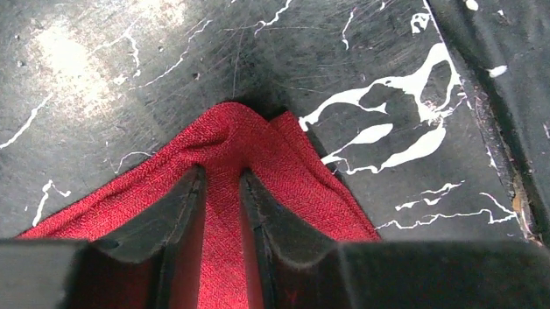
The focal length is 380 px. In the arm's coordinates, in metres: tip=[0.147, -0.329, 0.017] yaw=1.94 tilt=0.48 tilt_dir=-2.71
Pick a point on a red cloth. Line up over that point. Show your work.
Red cloth: pixel (229, 142)
Where the gripper would land: (220, 172)
Offset right in the picture ≈ 0.004 m
Offset up in the picture ≈ 0.012 m
Picture right, in the arm's axes = (cos(yaw), sin(yaw)) = (cos(1.94), sin(1.94)) = (-0.361, 0.933)
Picture up, in the arm's axes = (-sin(yaw), cos(yaw)) = (-0.933, -0.361)
Move = offset right × picture right + offset up × picture up = 0.004 × (-0.361, 0.933) + 0.012 × (-0.933, -0.361) = (-0.013, -0.001) m
New position = tip + move = (0.147, -0.329) + (-0.013, -0.001) = (0.134, -0.330) m
Distance to move = √((-0.013)² + (-0.001)²) = 0.013 m
Lined up before moving (within 0.02 m)? 0.013 < 0.02, so yes
